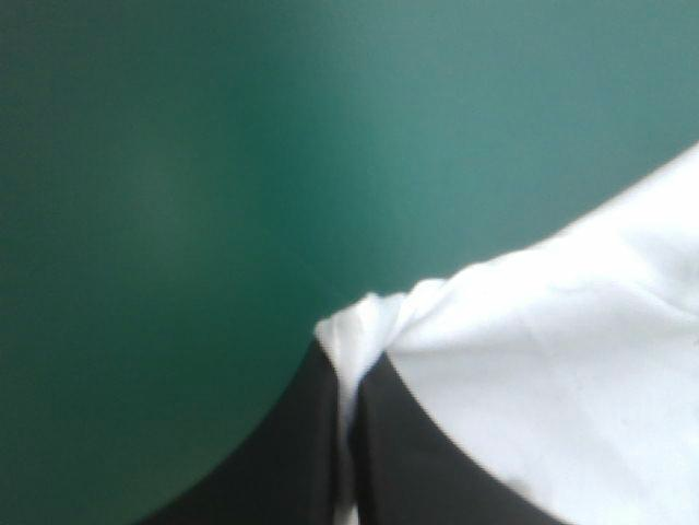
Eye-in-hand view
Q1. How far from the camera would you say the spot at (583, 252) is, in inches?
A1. 8.1 in

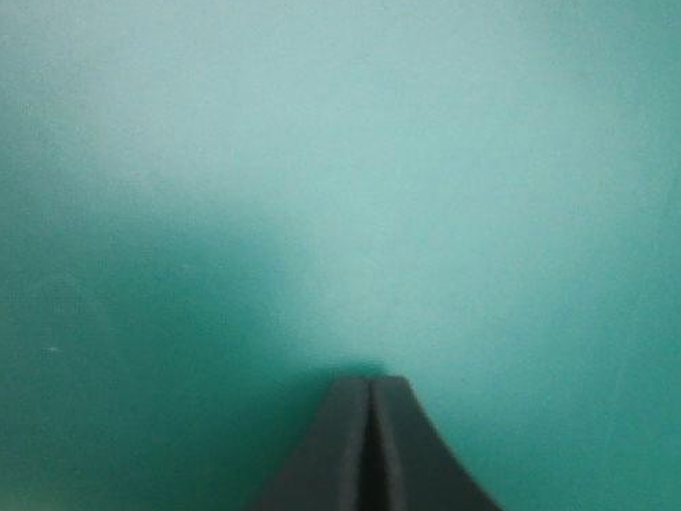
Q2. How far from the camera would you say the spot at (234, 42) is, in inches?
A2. 4.6 in

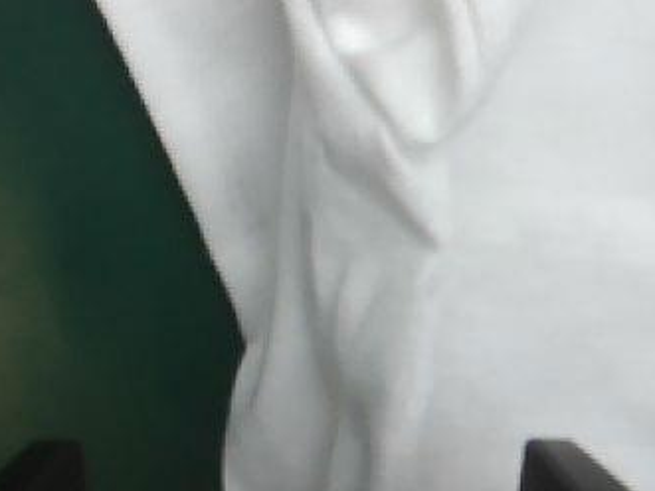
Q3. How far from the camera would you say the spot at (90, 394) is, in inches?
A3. 5.8 in

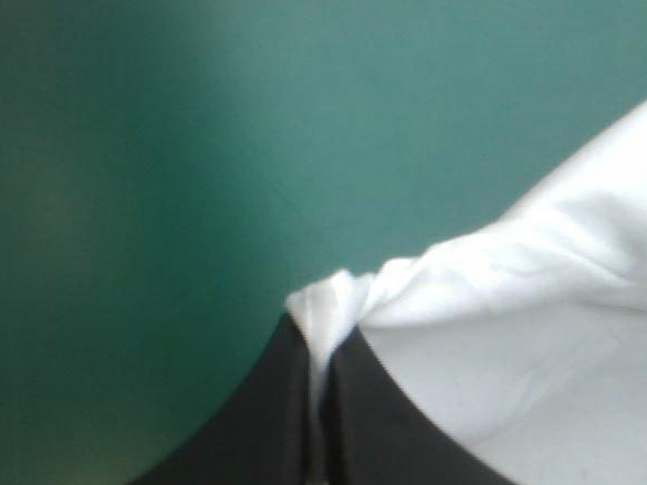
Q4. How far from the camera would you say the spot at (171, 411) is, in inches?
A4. 15.3 in

